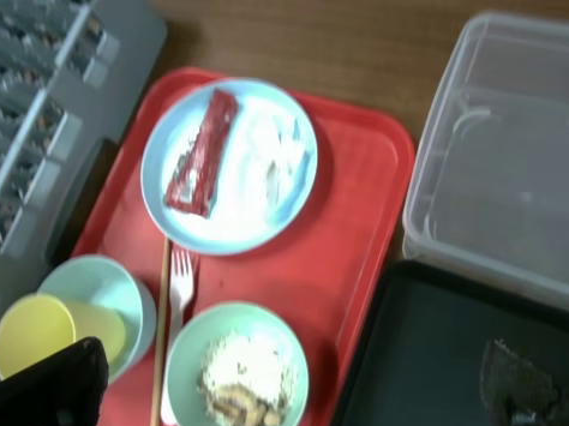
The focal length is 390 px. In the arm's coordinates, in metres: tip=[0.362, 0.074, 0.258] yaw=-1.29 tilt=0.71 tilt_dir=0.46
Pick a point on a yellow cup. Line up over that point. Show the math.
Yellow cup: pixel (45, 323)
Going straight down, the gripper lands at: (339, 331)
Error right in the picture ≈ -0.246 m
Error up in the picture ≈ 0.005 m
Picture right, in the arm's axes = (cos(yaw), sin(yaw)) = (cos(-1.29), sin(-1.29)) = (0.277, -0.961)
Picture up, in the arm's axes = (-sin(yaw), cos(yaw)) = (0.961, 0.277)
Move = error right × picture right + error up × picture up = -0.246 × (0.277, -0.961) + 0.005 × (0.961, 0.277) = (-0.063, 0.238) m
New position = tip + move = (0.362, 0.074) + (-0.063, 0.238) = (0.299, 0.312) m
Length of the move = √((-0.063)² + 0.238²) = 0.246 m
Already lined up (within 0.02 m)? 0.246 ≥ 0.02, so no
